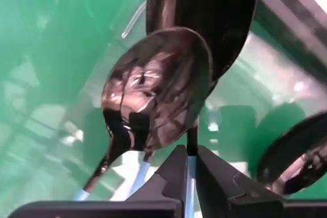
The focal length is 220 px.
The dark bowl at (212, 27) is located 0.061 metres from the end effector's fingertips.
